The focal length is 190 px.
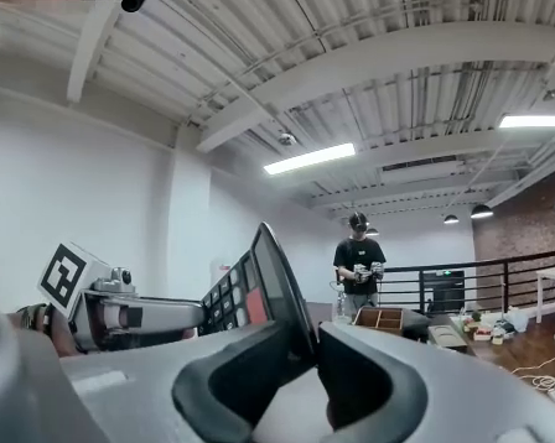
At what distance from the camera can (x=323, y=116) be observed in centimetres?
224.7

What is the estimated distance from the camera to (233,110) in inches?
77.15

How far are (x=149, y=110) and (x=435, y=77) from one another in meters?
3.37

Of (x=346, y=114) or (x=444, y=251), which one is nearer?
(x=346, y=114)

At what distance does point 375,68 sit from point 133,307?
6.160ft

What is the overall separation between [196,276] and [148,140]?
179.2cm

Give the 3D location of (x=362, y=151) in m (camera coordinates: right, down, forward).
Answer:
(1.442, -1.236, 2.937)

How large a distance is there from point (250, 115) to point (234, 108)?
0.33 m

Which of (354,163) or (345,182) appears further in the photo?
(345,182)

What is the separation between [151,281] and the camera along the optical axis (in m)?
2.00

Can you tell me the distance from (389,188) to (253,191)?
128.58 inches

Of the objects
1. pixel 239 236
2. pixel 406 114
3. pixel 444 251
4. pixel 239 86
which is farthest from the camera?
pixel 444 251

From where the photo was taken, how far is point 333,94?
185.8 centimetres

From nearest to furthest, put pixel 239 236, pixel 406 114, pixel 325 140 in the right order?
1. pixel 406 114
2. pixel 325 140
3. pixel 239 236

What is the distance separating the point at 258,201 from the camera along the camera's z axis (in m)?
3.69

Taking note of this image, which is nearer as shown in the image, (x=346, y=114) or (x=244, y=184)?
(x=346, y=114)

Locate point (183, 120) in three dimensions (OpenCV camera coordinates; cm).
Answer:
(-129.4, -137.1, 230.6)

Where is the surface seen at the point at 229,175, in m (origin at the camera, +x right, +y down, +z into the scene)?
(-0.828, -0.802, 3.190)

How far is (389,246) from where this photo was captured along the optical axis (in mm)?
4910

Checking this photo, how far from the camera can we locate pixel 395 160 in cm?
259.5

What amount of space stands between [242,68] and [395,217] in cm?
537.6

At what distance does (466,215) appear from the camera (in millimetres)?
3755

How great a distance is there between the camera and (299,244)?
181.50 inches
